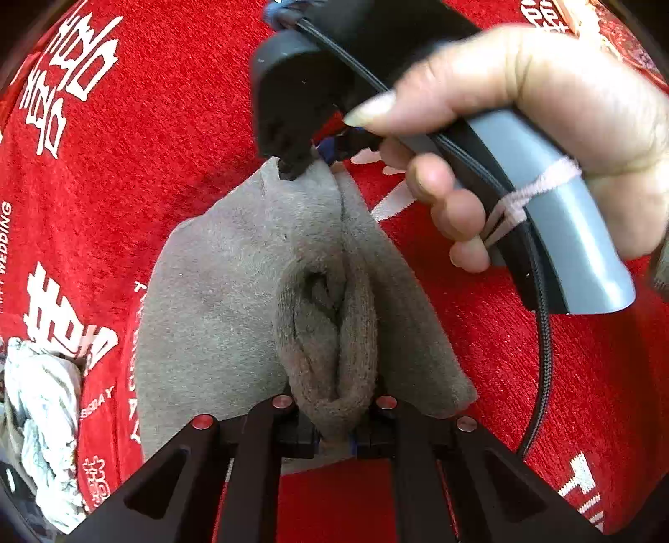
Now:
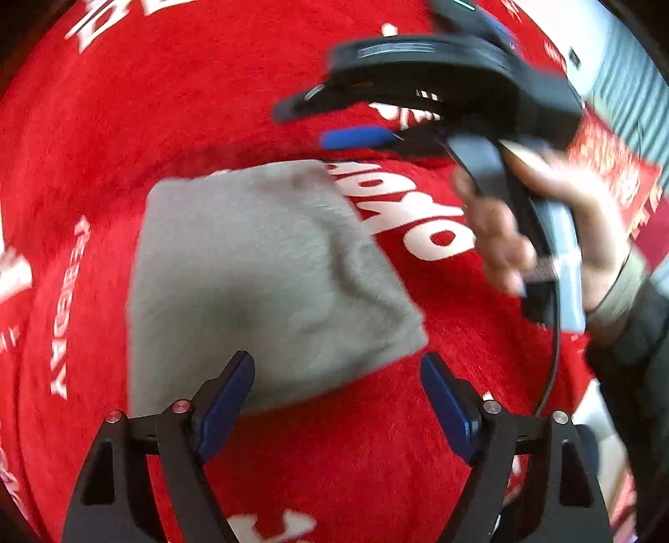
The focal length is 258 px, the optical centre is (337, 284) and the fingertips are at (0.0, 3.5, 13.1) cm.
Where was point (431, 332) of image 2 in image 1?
[496, 364]
